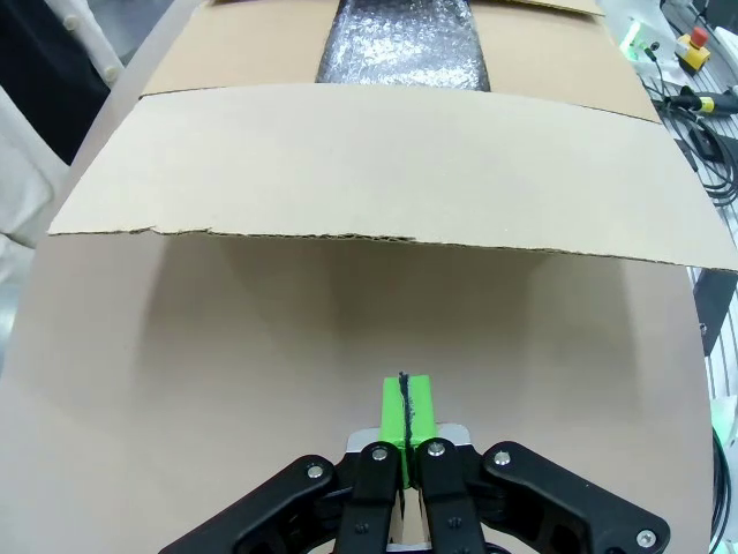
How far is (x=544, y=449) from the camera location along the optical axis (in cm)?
23.8

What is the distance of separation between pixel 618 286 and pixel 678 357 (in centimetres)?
7.7

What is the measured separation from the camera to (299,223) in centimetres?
15.4

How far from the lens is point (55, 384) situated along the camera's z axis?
0.855 ft

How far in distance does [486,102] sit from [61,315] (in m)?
0.354

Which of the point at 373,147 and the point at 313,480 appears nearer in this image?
the point at 313,480

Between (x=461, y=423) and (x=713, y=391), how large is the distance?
0.389 metres

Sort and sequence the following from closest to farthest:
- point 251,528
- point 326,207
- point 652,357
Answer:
point 251,528 → point 326,207 → point 652,357

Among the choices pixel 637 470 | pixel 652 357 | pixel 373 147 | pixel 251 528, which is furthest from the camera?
pixel 652 357

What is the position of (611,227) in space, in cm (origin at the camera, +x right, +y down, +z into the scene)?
(10.2, -2.3, 15.3)

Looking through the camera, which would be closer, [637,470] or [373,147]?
[373,147]

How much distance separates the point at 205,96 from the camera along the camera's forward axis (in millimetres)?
219

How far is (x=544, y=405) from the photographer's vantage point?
0.821ft

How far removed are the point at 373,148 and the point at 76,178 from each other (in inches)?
13.45

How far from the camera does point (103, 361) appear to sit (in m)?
0.268

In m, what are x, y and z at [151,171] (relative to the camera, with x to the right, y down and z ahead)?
(-0.104, -0.054, 0.179)

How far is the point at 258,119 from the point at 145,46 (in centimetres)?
40.0

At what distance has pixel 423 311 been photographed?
0.916 ft

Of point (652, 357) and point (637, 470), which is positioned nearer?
point (637, 470)

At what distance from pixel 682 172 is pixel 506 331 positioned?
0.506 feet

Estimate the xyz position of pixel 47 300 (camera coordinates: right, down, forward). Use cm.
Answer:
(-28.0, 1.6, 29.0)

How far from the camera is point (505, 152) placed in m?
0.181

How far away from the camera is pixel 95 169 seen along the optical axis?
7.27 inches
